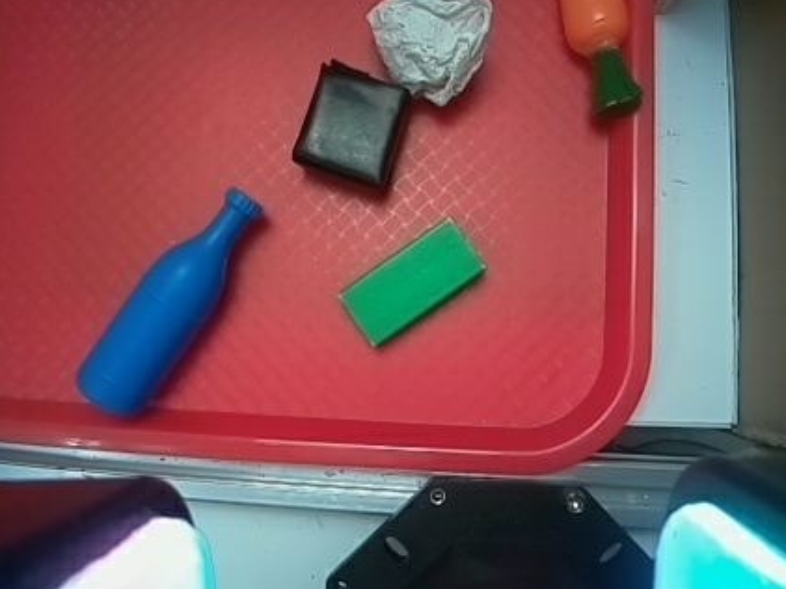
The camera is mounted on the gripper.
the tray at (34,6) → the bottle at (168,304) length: 18.4 centimetres
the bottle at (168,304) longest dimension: 11.1 centimetres
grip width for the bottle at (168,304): 3.3 centimetres
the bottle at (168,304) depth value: 26.2 centimetres
